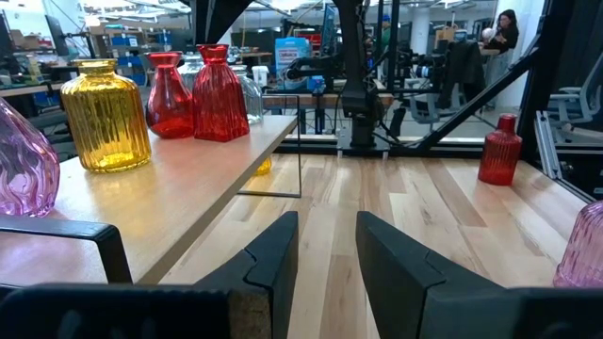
the ribbed pink vase seen at (30, 169) left-right relation to gripper:
left
shift to point the fingers at the yellow vase seen at (101, 94):
177 millimetres left, then 30 millimetres up
the yellow vase seen at (101, 94) along-axis distance ahead of gripper:
158 millimetres
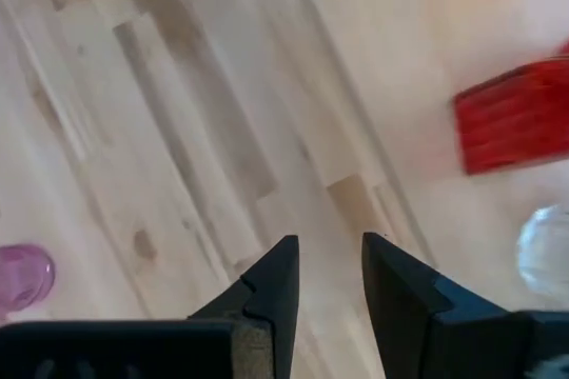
the pink vase seen at (4, 277) left-right relation to gripper:
left
the pink vase seen at (4, 277) along-axis distance ahead of gripper:
152 millimetres
